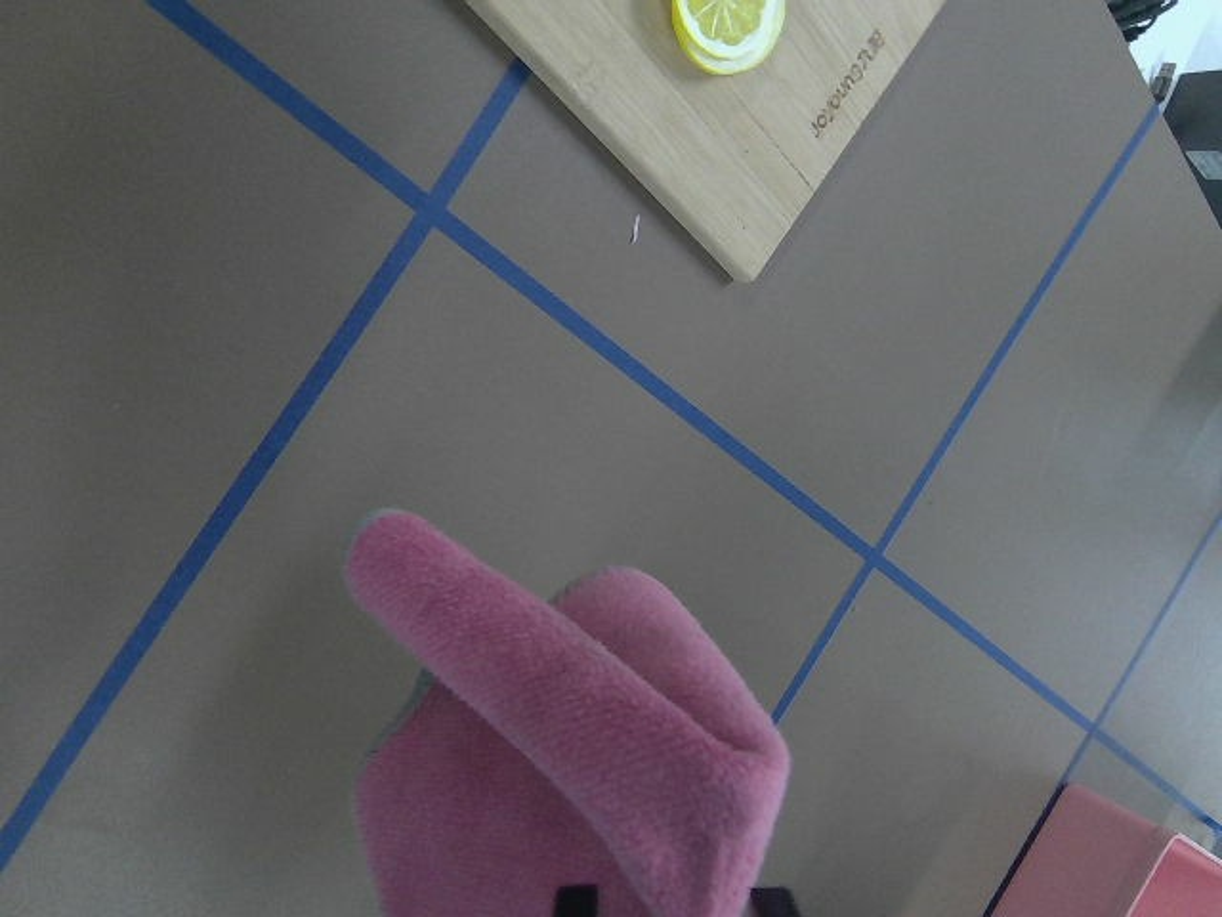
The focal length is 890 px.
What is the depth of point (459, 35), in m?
0.402
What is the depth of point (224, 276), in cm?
38.0
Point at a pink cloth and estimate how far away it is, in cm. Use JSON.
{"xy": [587, 746], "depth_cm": 17.5}
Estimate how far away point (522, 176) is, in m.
0.434
